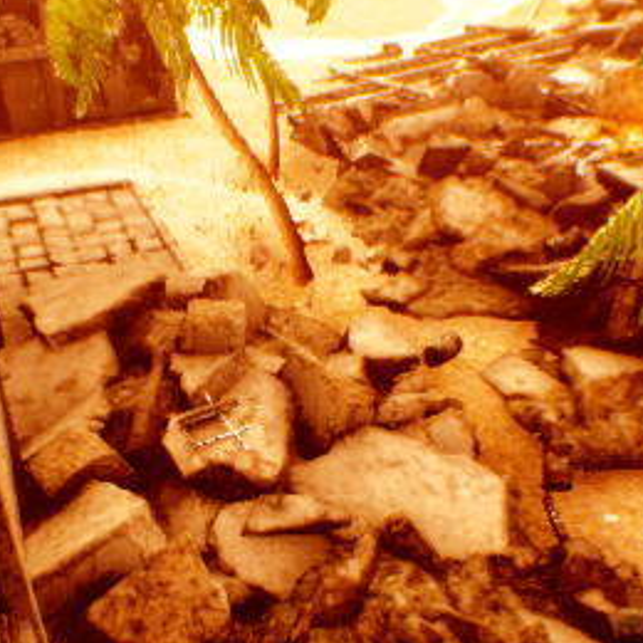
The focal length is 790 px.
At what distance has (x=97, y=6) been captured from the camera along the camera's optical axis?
1763 centimetres

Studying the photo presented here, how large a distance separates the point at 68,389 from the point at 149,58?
26.6 m

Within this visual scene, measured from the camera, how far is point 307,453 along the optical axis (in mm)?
14411

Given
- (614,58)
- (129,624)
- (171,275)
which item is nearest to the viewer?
(129,624)

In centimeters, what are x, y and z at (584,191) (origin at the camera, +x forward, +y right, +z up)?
(2323, 687, 323)

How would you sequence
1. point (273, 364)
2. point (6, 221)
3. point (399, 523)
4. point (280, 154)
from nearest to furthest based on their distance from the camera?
point (399, 523) → point (273, 364) → point (6, 221) → point (280, 154)

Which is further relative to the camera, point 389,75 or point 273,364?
point 389,75

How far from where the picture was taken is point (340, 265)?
72.9 ft

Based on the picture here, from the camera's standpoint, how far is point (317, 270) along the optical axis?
22.1 meters

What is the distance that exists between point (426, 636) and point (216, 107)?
1402 centimetres

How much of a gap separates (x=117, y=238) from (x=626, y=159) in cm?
1350

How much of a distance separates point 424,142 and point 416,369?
46.6 feet

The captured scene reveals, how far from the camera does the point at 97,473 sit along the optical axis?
11.9 m

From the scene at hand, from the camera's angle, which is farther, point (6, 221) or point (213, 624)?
point (6, 221)

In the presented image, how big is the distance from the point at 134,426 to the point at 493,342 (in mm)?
9385

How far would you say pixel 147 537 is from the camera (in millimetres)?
10293

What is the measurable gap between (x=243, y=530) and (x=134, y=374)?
4.82 metres

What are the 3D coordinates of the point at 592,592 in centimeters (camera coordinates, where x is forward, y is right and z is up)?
(1280, 430, -442)

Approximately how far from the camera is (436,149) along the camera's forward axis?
83.7 ft

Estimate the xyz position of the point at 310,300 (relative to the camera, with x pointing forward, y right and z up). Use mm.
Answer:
(20964, -407, 411)

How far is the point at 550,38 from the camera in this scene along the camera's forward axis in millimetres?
41322

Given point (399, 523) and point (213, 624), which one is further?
point (399, 523)

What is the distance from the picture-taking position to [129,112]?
112 feet
